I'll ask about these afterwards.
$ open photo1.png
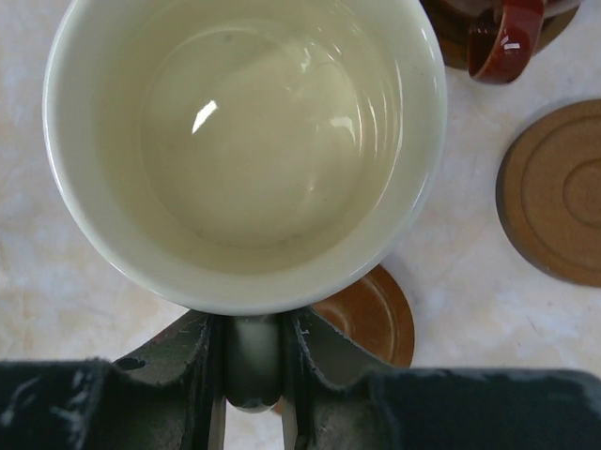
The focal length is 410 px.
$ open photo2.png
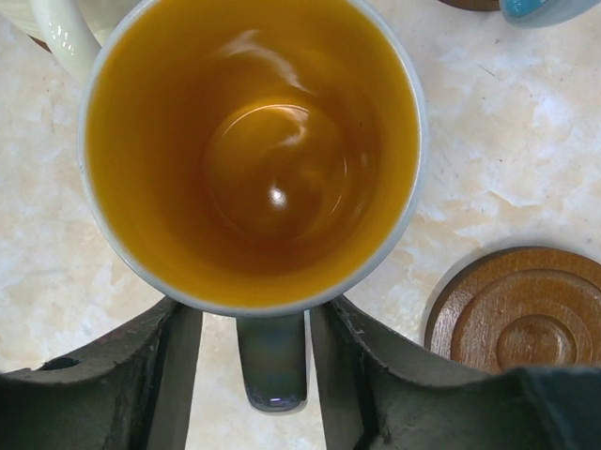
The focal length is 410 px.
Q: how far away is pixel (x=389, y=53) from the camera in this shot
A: 96 millimeters.
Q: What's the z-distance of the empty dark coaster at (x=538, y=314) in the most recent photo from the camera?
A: 221 millimeters.
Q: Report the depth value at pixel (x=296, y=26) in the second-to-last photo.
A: 112 millimeters.
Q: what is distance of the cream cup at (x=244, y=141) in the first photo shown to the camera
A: 118 millimeters.
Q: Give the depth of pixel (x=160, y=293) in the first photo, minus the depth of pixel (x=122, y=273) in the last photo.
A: -135 millimeters.
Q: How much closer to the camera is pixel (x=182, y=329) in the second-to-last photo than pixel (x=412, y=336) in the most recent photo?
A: 138 millimeters.
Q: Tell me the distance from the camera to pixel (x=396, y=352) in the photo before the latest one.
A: 242 millimeters.
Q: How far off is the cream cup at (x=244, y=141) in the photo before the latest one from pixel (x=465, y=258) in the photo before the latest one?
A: 185 millimeters.
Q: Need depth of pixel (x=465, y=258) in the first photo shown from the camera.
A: 255 millimeters.
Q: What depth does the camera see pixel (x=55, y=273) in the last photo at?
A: 228 millimeters.
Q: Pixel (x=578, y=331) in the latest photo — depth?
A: 220 millimeters.
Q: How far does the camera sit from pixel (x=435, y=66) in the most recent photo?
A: 221 millimeters.
